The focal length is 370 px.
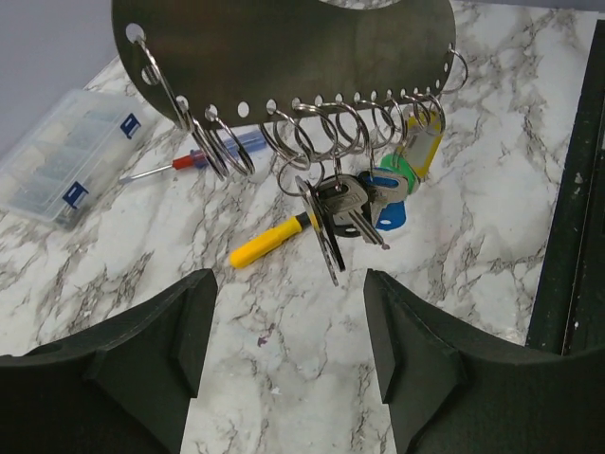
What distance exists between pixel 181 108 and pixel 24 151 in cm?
55.5

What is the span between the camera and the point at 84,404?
0.062m

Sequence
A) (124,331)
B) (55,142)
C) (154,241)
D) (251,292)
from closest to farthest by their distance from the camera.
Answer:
(124,331) < (251,292) < (154,241) < (55,142)

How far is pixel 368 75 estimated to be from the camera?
0.451ft

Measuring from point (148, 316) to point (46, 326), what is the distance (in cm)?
38.9

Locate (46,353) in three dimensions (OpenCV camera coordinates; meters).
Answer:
(-0.048, 0.024, 0.069)

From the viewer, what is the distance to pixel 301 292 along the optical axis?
1.200 ft

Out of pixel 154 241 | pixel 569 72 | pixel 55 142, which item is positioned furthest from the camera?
pixel 55 142

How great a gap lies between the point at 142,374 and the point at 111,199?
0.452 metres

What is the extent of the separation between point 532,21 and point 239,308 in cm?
56.5

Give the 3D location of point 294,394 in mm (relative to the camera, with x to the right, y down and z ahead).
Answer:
(-7, 144, 317)

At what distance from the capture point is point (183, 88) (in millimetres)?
90

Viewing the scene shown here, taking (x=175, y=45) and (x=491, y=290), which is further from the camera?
(x=491, y=290)

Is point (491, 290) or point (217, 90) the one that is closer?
point (217, 90)

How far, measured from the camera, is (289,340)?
1.122 ft

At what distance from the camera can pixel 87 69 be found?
63.8cm

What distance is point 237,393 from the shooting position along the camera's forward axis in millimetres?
325

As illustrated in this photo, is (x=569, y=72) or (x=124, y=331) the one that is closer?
(x=124, y=331)

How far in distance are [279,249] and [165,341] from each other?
0.982ft

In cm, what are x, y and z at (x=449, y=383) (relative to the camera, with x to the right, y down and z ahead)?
(2.5, 2.7, 6.3)

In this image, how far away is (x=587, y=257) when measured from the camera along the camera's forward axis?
13.26 inches

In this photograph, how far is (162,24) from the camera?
0.274 ft

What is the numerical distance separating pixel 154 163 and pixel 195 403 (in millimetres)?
316
